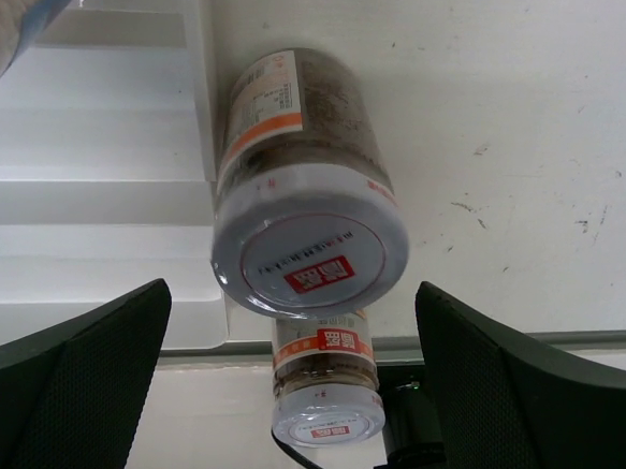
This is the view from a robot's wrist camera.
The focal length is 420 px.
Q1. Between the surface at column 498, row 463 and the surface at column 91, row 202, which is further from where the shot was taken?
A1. The surface at column 91, row 202

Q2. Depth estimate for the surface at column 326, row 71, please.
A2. Roughly 16.4 cm

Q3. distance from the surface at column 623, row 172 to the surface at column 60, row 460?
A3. Roughly 28.6 cm

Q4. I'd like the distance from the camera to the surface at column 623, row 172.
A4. Roughly 23.7 cm

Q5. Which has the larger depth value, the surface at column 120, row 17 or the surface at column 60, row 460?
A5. The surface at column 120, row 17

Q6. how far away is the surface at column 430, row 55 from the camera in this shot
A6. Roughly 18.2 cm

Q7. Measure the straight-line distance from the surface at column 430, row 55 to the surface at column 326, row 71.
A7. Roughly 5.0 cm

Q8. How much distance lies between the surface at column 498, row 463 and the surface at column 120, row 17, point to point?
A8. Roughly 18.1 cm

